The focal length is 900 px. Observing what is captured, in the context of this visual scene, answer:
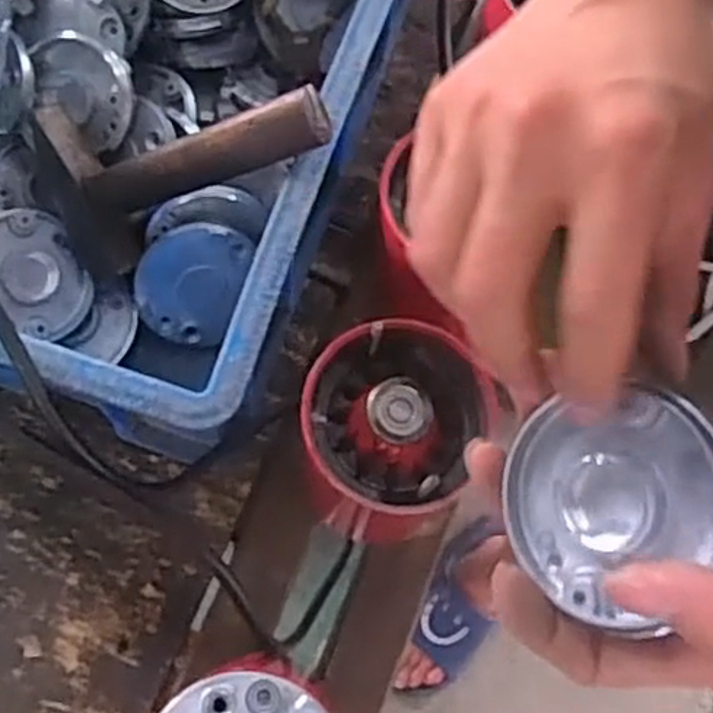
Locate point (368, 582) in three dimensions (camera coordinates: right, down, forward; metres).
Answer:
(0.003, 0.121, 0.515)

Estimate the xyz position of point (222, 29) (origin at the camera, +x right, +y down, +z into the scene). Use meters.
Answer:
(-0.083, -0.202, 0.527)

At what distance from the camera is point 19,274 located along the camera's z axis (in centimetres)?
47.7

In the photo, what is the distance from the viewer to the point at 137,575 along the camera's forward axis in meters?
0.497

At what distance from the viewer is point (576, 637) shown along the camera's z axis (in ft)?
0.986

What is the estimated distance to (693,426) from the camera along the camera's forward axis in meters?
0.281

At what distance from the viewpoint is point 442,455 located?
390mm

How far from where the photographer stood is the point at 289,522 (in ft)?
1.709

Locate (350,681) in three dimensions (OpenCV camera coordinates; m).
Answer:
(-0.006, 0.168, 0.500)

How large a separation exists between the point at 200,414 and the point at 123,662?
0.621ft

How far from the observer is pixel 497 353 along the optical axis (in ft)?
0.881

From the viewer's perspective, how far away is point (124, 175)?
0.452 meters

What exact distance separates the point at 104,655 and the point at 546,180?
0.366m

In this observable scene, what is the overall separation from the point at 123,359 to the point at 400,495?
204 millimetres

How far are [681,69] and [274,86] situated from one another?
315 millimetres

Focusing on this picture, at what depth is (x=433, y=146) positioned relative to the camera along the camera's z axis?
0.917 feet
